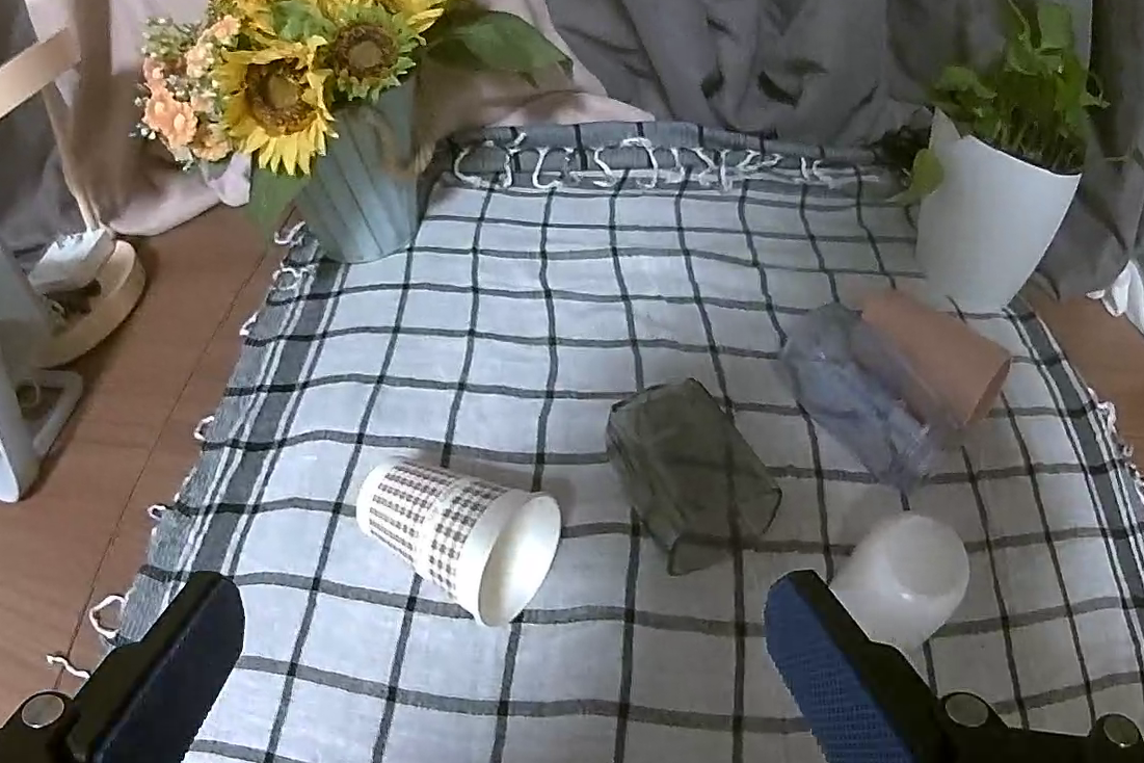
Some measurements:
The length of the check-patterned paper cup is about 11 centimetres.
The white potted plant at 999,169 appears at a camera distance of 34 centimetres.
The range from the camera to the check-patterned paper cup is 28 centimetres.
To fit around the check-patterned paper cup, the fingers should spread 6 centimetres.
